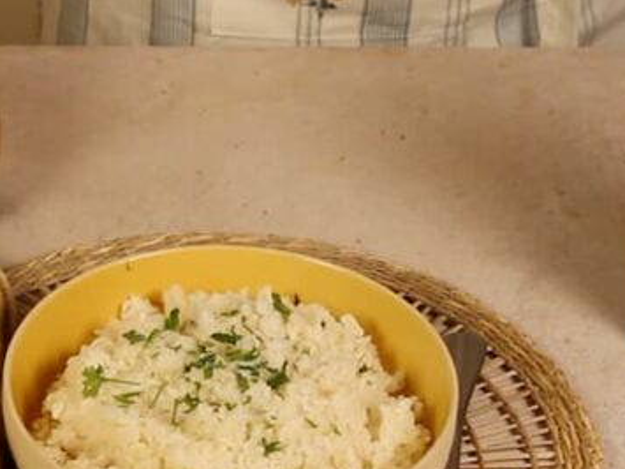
Guess how far the bowl of rice at x=229, y=408 is from the lens.
A) 2.9 metres B) 6.2 metres C) 13.4 metres D) 1.3 metres
D

